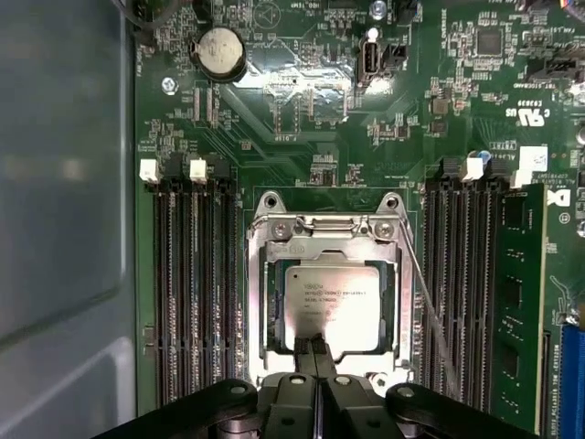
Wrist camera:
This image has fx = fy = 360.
Seen from the camera, the cpu cover at (255, 306) lies at a depth of 17cm.
Pixel (412, 271) lies at roughly 17cm from the camera.
In camera coordinates, pixel (495, 74) has a depth of 17cm.
Pixel (157, 198) and pixel (52, 383) differ in depth, and the closer of them is pixel (52, 383).
Between pixel (63, 399) and pixel (205, 138), the one lying at greater depth is pixel (205, 138).
Seen from the camera, pixel (408, 253) lies at a depth of 17cm.
